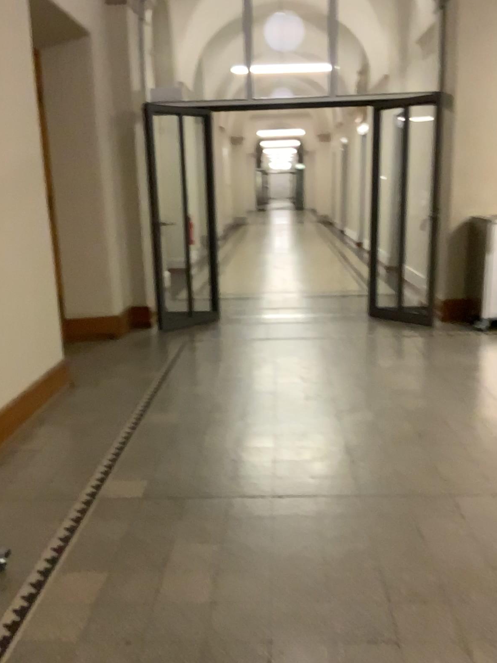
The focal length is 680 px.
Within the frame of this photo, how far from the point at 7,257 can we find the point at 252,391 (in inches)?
71.4

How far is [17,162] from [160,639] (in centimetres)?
283

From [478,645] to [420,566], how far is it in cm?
46

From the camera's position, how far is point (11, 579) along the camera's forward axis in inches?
97.4

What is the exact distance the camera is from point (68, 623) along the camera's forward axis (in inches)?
87.2

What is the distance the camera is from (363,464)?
3.42 meters

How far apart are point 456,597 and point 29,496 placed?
1.94m

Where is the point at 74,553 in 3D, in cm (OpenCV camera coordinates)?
(-68, 87, 265)

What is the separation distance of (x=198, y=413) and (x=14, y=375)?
3.70 ft

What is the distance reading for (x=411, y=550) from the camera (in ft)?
8.52

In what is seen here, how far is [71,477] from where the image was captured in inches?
132

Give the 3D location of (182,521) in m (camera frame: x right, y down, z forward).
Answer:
(-0.28, 0.81, 2.88)

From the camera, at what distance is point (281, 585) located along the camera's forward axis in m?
2.40

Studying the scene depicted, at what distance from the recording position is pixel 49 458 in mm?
3614

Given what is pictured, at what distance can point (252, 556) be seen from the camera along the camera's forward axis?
2.59 m

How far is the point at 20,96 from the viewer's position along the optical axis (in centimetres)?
401

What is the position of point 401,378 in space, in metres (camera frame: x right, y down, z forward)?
(1.09, 0.34, 4.84)
